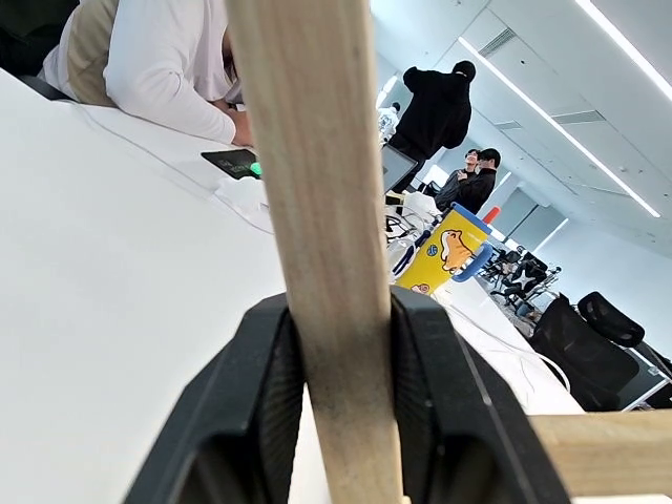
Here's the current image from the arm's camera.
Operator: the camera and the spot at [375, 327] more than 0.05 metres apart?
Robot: yes
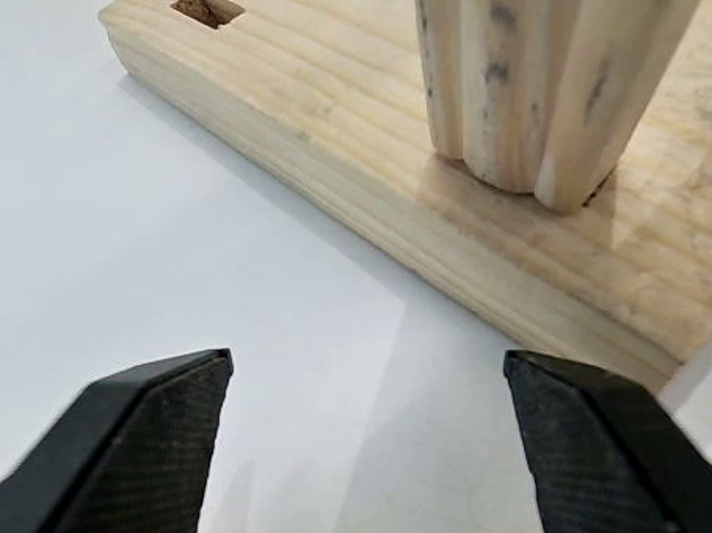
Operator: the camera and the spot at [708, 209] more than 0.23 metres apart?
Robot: no
